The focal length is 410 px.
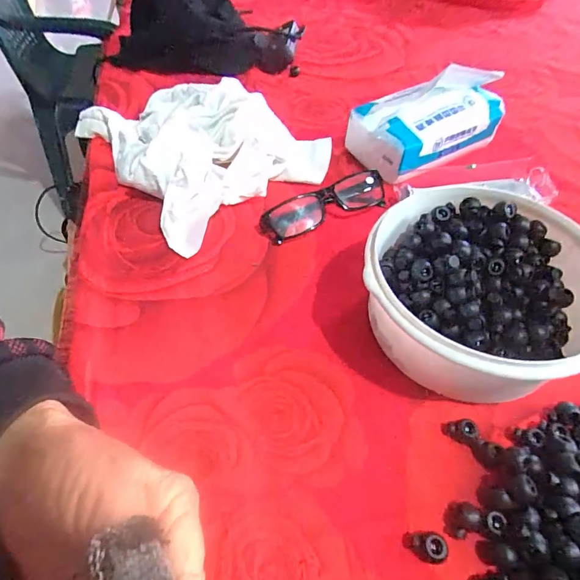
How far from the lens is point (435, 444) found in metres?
0.275

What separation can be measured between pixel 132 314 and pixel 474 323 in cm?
26.7

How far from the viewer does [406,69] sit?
61.7 cm

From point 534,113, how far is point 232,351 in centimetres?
52.5

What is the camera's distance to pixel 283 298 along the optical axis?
1.163 feet

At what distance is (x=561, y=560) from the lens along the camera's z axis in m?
0.214

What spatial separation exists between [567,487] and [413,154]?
319 mm

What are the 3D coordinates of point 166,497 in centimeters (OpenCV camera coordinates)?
(-5.7, 9.6, 18.8)

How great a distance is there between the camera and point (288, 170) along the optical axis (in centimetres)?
44.7

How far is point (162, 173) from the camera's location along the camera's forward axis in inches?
15.84

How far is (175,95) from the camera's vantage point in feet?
1.691

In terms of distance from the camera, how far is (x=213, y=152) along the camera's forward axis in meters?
0.425

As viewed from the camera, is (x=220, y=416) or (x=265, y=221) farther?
(x=265, y=221)

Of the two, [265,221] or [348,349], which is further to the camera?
[265,221]

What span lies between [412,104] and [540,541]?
40.6cm

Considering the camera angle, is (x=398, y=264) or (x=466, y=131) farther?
(x=466, y=131)

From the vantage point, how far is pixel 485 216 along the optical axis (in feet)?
1.053

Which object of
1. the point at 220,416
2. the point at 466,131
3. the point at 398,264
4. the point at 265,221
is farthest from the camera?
the point at 466,131

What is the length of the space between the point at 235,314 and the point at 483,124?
35.5 cm

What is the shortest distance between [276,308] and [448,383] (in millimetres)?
147

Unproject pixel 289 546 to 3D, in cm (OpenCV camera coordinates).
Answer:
(-0.1, 15.0, 23.8)

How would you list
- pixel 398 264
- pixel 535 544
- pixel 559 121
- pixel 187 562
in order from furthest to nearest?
pixel 559 121
pixel 398 264
pixel 535 544
pixel 187 562

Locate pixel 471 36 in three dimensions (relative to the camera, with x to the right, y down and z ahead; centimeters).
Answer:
(31.3, -43.8, 70.2)
